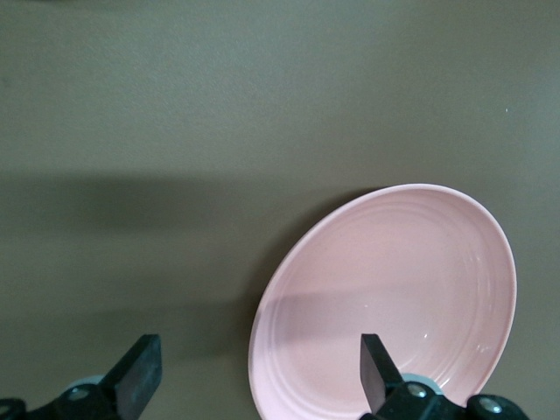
| pre-approach TCP alignment for the pink plate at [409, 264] | 99mm right and 20mm up. |
| the pink plate distance along gripper axis | 75mm. |
